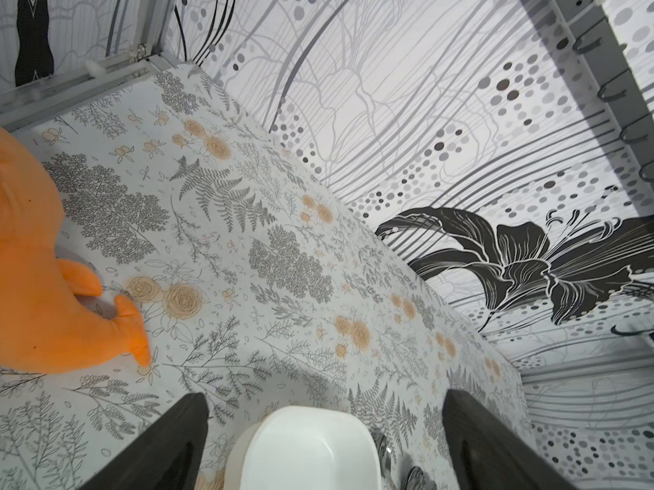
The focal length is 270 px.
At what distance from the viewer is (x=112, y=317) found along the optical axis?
0.846ft

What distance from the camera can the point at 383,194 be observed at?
1.877 ft

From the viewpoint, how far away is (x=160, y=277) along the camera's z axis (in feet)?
0.99

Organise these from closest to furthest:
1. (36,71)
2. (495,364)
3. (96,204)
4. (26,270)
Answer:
1. (26,270)
2. (96,204)
3. (36,71)
4. (495,364)

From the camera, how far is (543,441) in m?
0.74

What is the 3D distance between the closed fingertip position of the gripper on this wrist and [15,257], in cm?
23.5

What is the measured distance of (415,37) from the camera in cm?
40.0

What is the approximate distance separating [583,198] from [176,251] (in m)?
0.66

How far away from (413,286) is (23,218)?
61.7cm

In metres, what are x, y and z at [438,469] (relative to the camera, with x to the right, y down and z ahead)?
(0.182, 0.344, 0.454)

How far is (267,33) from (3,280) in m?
0.43

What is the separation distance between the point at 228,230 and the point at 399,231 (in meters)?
0.38

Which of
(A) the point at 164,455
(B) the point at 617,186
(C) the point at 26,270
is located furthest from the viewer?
(B) the point at 617,186

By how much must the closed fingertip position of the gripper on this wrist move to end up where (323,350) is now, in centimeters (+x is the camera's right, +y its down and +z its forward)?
(-0.3, 9.4, 30.8)

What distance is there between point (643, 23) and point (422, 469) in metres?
0.63

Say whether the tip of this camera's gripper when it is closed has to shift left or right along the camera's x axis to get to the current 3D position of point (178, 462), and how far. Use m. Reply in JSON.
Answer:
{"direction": "left", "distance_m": 0.041}

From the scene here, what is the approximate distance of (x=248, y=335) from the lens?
339 mm

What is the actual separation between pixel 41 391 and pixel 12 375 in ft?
0.07

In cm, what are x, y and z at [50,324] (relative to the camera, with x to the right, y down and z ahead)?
(-19.8, 5.4, 19.3)

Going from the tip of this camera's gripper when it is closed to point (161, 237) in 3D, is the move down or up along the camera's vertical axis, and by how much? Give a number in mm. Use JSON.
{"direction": "up", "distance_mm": 59}

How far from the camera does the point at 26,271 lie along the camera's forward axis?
188mm

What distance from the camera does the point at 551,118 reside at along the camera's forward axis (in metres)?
0.43

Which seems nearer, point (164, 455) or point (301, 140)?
point (164, 455)

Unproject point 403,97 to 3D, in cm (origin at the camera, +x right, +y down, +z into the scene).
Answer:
(12.4, -22.5, 45.3)

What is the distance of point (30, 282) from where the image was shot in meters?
0.19

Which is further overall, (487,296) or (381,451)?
(487,296)

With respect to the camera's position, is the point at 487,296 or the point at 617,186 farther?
the point at 487,296
